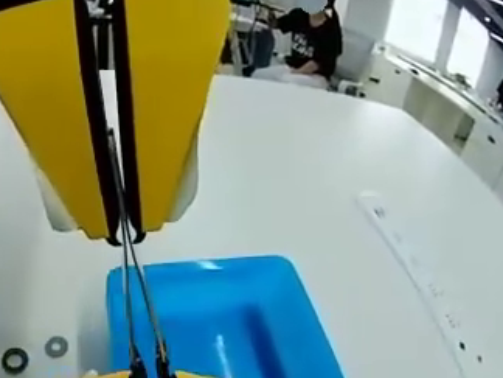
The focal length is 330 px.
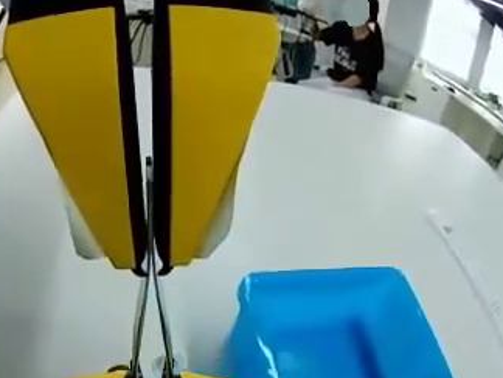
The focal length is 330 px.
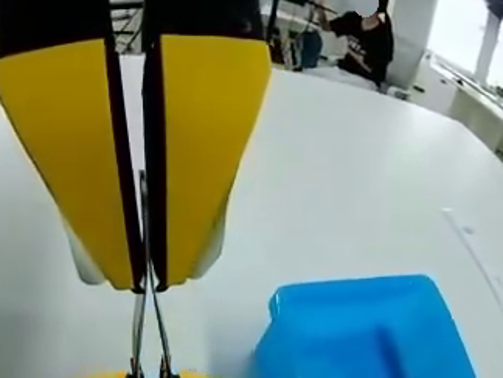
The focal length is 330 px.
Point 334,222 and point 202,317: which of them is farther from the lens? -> point 334,222
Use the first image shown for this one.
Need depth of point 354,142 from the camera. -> 59.6 cm
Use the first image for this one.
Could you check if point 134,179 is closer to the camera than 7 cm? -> yes
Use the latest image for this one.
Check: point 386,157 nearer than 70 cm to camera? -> yes
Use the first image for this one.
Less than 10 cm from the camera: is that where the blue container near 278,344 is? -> no
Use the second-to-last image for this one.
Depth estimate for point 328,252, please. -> 28.7 cm
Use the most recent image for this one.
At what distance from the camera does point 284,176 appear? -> 33.8 cm
